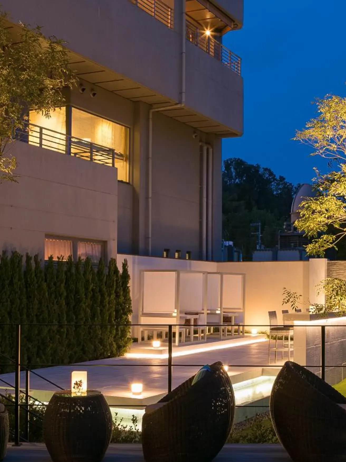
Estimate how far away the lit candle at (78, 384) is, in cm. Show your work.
Edges: (79, 370), (79, 396)
True size ≈ 19.5 cm
Size in pixels = 396 - 370 = 26 px
Focal length ≈ 710 px
Distance = focal length × true size / size in pixels = 710 × 19.5 / 26 = 532.5 cm
